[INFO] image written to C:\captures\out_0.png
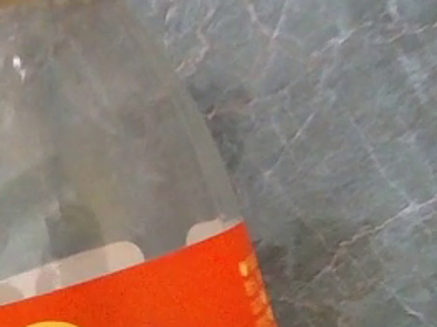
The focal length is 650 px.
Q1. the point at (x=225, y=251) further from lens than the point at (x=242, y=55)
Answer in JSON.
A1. {"estimate": false}

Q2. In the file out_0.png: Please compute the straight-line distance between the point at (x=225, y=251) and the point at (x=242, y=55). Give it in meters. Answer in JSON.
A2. {"estimate_m": 0.056}

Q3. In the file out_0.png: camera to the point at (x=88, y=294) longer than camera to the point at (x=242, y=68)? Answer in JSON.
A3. {"estimate": false}

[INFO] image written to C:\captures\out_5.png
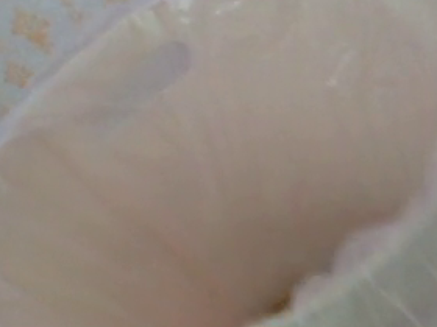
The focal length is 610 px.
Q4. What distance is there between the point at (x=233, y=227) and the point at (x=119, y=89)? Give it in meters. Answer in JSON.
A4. {"estimate_m": 0.138}

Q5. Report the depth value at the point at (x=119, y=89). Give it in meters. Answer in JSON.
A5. {"estimate_m": 0.384}

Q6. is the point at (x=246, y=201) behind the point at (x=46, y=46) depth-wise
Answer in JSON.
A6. {"estimate": false}

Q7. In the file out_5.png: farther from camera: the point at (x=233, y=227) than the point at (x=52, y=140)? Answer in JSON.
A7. {"estimate": true}

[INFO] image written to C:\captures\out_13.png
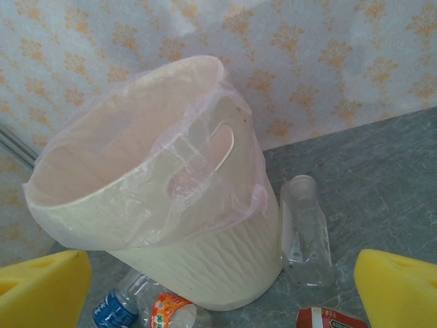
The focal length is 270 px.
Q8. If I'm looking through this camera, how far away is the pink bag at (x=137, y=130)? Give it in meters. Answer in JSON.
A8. {"estimate_m": 0.446}

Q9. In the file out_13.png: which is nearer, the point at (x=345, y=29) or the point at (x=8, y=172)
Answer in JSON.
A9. {"estimate": "point at (x=345, y=29)"}

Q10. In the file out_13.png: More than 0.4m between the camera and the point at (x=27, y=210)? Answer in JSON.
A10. {"estimate": true}

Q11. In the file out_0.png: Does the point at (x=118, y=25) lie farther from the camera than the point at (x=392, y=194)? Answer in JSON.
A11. {"estimate": false}

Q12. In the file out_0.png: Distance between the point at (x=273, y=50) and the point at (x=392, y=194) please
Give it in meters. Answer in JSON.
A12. {"estimate_m": 0.040}

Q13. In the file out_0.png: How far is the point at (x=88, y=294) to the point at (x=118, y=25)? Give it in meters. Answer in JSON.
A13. {"estimate_m": 0.045}

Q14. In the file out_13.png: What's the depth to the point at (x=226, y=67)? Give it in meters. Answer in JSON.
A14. {"estimate_m": 0.535}

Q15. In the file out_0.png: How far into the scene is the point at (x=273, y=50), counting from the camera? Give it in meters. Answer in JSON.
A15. {"estimate_m": 0.141}

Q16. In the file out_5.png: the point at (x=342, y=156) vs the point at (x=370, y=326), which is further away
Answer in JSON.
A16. {"estimate": "point at (x=342, y=156)"}

